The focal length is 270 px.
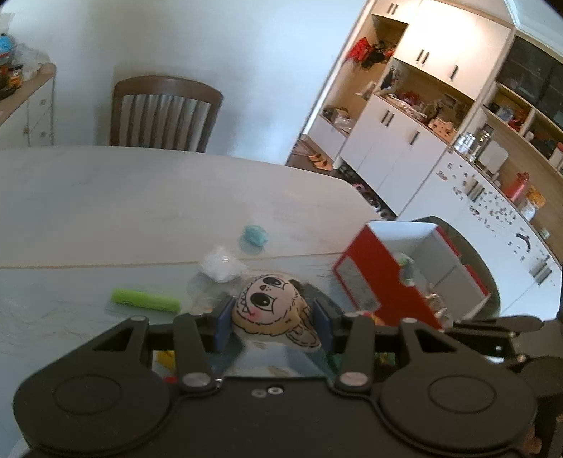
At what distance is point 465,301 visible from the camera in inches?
18.34

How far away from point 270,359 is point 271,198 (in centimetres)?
33.0

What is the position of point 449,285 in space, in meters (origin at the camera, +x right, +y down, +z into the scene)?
(0.378, 0.123, 0.506)

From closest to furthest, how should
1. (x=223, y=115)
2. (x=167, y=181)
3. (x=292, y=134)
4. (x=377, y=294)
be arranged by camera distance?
(x=377, y=294)
(x=167, y=181)
(x=223, y=115)
(x=292, y=134)

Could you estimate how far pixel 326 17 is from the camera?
3.165ft

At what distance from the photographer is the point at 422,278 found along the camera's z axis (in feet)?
1.815

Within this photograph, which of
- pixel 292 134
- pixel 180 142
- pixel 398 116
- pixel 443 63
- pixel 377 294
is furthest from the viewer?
pixel 398 116

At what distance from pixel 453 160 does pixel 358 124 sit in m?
1.102

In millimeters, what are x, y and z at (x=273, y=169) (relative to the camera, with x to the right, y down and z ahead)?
(-18, -143, 632)

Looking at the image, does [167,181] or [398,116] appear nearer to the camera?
[167,181]

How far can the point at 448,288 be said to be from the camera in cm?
50.7

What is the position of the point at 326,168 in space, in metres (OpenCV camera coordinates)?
(0.485, -0.650, 2.792)

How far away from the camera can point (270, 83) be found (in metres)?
1.153

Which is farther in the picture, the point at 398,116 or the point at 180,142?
the point at 398,116

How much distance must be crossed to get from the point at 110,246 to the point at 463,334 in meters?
0.400

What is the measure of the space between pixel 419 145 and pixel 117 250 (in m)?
2.295

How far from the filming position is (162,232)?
0.360 m

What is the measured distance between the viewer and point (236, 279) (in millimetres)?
354

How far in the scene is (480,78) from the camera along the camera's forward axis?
141.0 cm

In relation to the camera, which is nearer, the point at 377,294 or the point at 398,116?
the point at 377,294

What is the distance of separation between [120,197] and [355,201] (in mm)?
555

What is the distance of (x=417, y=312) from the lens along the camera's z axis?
31.1 centimetres

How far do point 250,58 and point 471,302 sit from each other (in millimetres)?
1211
